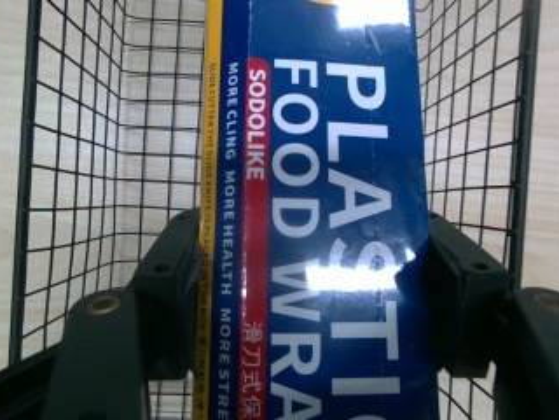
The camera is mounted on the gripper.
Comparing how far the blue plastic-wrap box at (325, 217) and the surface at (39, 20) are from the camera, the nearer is the blue plastic-wrap box at (325, 217).
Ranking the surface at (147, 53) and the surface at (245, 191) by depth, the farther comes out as the surface at (147, 53).
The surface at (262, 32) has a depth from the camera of 0.083 m.
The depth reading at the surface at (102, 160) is 0.179 m.
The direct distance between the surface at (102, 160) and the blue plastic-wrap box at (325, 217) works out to 0.140 m.
